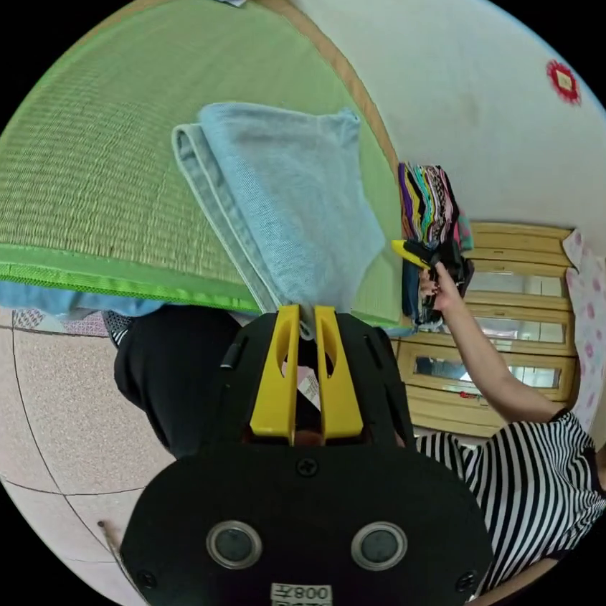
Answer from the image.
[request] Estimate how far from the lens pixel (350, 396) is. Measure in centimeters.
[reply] 7.0 cm
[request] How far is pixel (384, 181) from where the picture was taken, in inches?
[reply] 27.3 in
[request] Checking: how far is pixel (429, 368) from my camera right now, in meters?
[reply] 1.519 m
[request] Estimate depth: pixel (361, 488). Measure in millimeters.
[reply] 38 mm
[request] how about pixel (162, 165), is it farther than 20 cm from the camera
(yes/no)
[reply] no
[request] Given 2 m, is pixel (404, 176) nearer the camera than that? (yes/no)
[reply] yes
